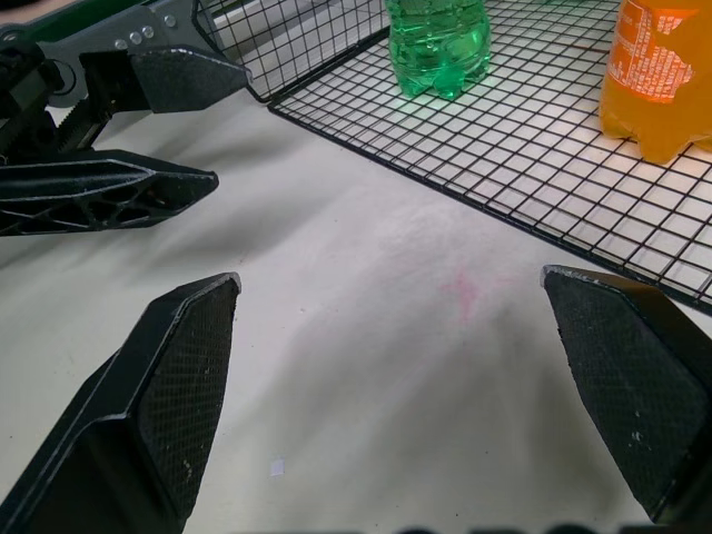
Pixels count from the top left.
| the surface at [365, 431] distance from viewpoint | 13.9 cm. |
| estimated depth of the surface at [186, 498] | 7.0 cm. |
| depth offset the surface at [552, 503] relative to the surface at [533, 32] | -18.1 cm. |
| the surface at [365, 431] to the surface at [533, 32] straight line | 28.9 cm. |
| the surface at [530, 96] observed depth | 25.0 cm. |
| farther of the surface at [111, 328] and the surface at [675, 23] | The surface at [111, 328]. |
